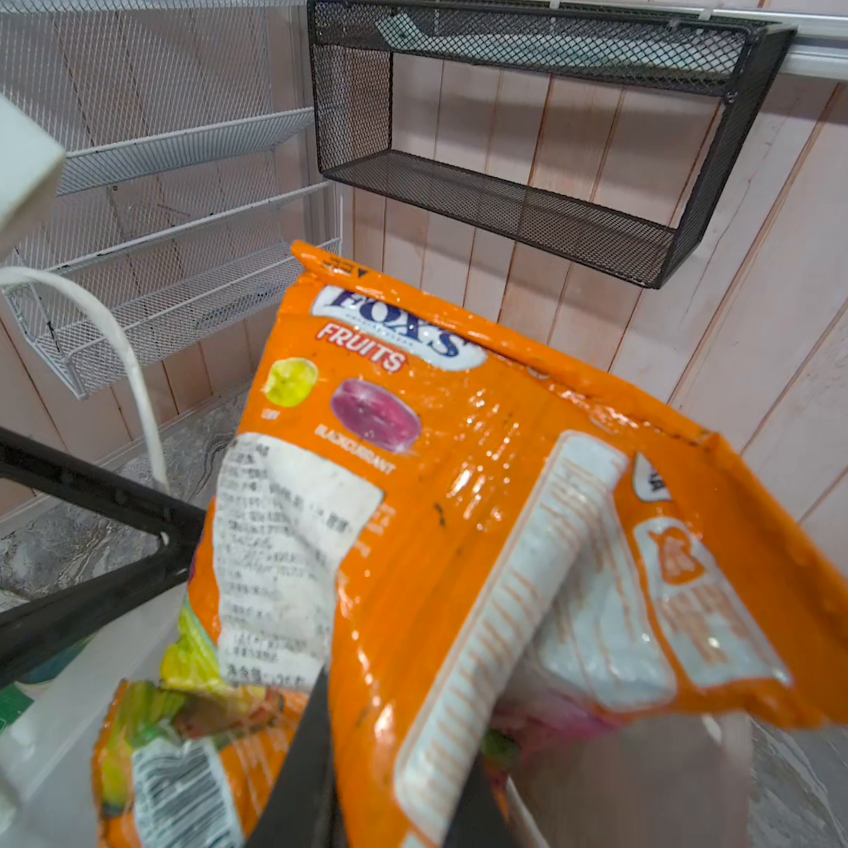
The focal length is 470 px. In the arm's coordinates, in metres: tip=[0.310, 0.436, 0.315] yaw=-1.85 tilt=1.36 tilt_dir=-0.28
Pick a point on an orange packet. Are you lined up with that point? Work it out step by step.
Orange packet: pixel (483, 531)
Where the gripper would land if lowered vertically: (371, 686)
Gap right in the image ~ 0.019 m
Gap up in the image ~ 0.009 m
Image right, in the arm's axes = (cos(yaw), sin(yaw)) = (cos(-1.85), sin(-1.85)) = (-0.276, -0.961)
Image up, in the arm's axes = (-sin(yaw), cos(yaw)) = (0.961, -0.276)
Move = gap right * image right + gap up * image up = 0.019 * (-0.276, -0.961) + 0.009 * (0.961, -0.276) = (0.003, -0.021) m
New position = tip + move = (0.310, 0.436) + (0.003, -0.021) = (0.313, 0.415) m
Distance to move = sqrt(0.003**2 + (-0.021)**2) = 0.021 m
Lined up (within 0.02 m)? 0.021 >= 0.02, so no
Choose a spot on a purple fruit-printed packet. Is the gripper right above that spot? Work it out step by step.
Purple fruit-printed packet: pixel (370, 410)
Where the gripper would land if lowered vertically: (371, 686)
Gap right in the image ~ 0.000 m
Gap up in the image ~ 0.035 m
Image right, in the arm's axes = (cos(yaw), sin(yaw)) = (cos(-1.85), sin(-1.85)) = (-0.276, -0.961)
Image up, in the arm's axes = (-sin(yaw), cos(yaw)) = (0.961, -0.276)
Move = gap right * image right + gap up * image up = 0.000 * (-0.276, -0.961) + 0.035 * (0.961, -0.276) = (0.034, -0.010) m
New position = tip + move = (0.310, 0.436) + (0.034, -0.010) = (0.344, 0.426) m
Distance to move = sqrt(0.034**2 + (-0.010)**2) = 0.035 m
Lined up (within 0.02 m)? 0.035 >= 0.02, so no
